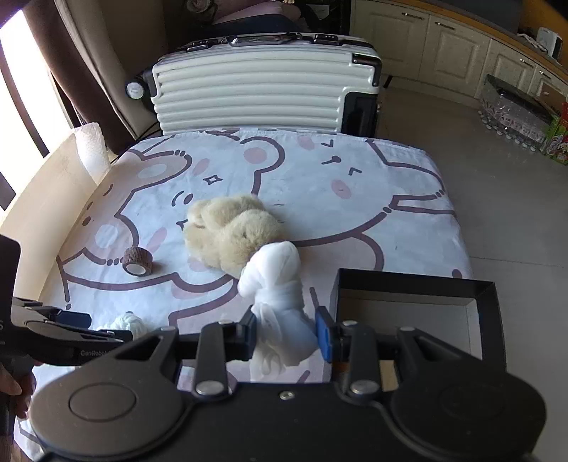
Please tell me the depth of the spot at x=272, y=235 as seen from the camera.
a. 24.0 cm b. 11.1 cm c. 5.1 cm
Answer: a
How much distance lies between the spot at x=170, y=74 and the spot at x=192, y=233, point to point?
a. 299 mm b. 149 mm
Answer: a
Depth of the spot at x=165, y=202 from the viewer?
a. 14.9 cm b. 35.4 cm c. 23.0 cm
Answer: b
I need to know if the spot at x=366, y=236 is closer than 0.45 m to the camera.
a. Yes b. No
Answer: a
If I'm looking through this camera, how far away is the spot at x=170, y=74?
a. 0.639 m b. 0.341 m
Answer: b
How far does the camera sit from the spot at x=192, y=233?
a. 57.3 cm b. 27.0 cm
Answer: b
